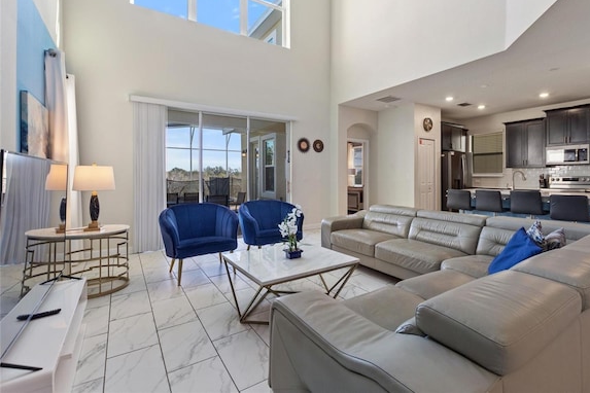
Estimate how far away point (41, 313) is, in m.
1.573
